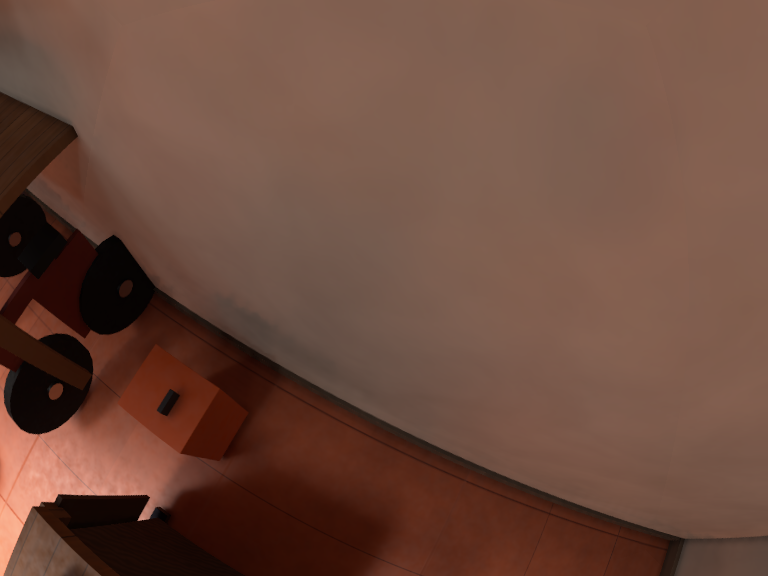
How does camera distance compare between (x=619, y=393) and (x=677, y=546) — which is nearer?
(x=619, y=393)

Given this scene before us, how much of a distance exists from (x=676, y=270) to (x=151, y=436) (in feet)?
6.53

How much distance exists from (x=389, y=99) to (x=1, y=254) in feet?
8.28

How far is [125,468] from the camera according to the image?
56.07 inches

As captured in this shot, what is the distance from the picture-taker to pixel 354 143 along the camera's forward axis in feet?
1.43

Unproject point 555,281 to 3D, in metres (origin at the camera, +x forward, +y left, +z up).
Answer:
(0.465, -0.220, 0.008)

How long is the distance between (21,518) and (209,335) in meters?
1.58

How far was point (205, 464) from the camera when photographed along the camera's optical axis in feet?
4.97

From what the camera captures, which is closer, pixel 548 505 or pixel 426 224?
pixel 426 224

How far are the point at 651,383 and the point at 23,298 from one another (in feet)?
6.02

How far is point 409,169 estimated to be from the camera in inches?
17.04

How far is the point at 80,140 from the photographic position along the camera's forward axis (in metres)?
0.80

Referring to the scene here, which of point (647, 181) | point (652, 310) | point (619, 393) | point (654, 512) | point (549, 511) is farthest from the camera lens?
point (549, 511)

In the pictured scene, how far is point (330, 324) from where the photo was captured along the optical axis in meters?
0.96

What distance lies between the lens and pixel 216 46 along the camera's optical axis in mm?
387

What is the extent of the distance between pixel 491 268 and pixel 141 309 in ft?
6.14

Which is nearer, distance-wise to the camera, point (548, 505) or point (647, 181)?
point (647, 181)

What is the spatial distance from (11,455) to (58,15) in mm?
2195

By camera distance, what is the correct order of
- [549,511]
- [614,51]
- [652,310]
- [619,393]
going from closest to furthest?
1. [614,51]
2. [652,310]
3. [619,393]
4. [549,511]

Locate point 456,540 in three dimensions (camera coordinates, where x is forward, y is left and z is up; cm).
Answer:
(149.9, -33.2, -115.7)

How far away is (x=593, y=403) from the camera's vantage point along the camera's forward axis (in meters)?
0.67

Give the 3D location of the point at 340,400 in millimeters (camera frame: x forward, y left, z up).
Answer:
(1665, 193, -499)

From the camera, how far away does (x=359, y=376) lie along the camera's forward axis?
1224mm
